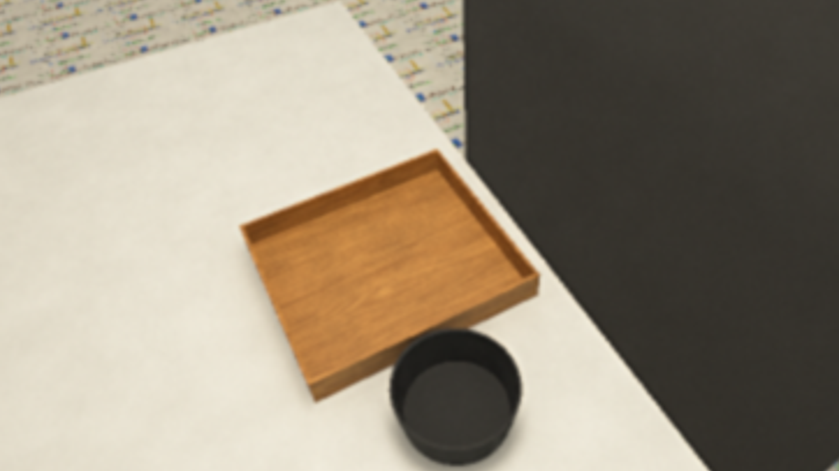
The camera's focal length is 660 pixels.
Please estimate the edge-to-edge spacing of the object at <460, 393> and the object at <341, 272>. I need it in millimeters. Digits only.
18
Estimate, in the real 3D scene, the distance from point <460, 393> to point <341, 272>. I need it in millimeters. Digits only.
247
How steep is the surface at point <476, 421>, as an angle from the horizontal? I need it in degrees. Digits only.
0
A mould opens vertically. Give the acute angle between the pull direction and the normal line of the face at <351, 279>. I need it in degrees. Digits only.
0
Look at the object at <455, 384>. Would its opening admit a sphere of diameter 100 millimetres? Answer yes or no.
yes
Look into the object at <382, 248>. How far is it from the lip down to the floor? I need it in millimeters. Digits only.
41
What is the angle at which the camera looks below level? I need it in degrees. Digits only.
49
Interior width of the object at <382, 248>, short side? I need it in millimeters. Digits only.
275
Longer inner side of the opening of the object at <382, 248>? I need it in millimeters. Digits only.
311
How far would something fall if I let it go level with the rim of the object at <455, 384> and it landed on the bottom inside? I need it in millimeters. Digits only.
58
